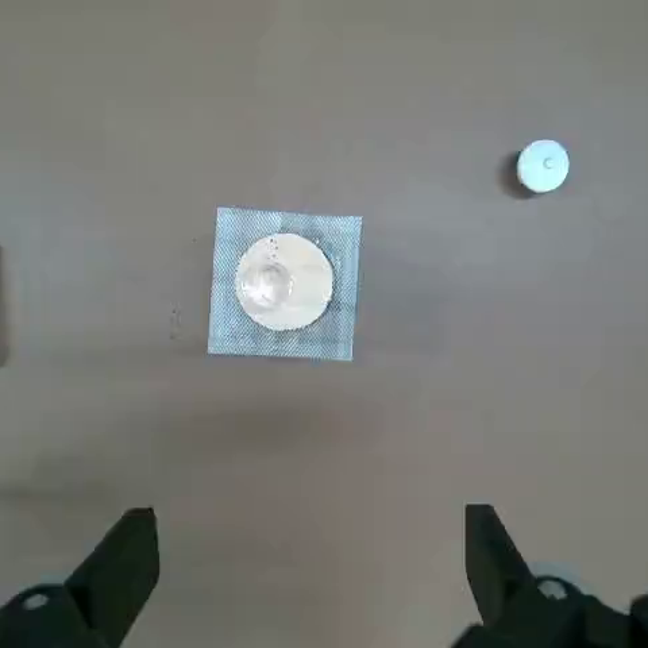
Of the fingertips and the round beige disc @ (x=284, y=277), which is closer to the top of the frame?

The round beige disc @ (x=284, y=277).

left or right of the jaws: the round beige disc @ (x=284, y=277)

Left.

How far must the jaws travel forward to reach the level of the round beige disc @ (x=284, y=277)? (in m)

Roughly 0.297 m.

